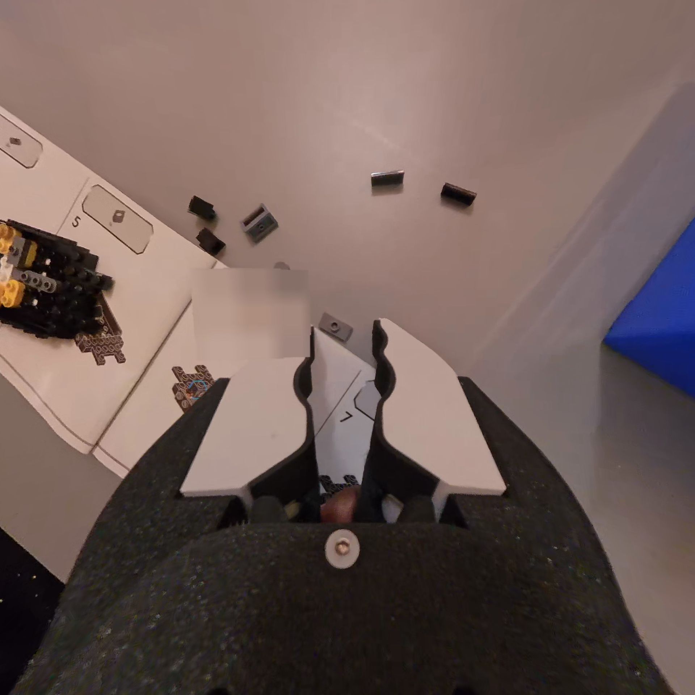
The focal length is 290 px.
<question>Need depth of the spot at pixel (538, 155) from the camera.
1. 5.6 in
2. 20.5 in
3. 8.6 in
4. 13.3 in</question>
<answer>1</answer>
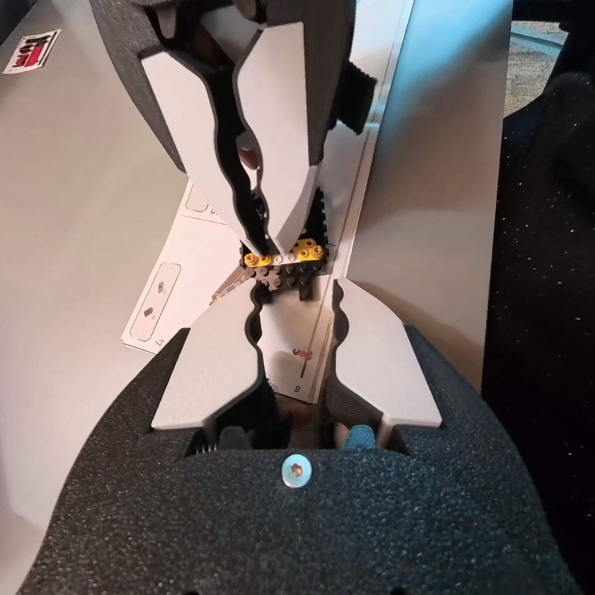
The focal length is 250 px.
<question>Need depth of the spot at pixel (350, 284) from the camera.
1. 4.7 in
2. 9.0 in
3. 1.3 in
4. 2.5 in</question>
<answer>1</answer>
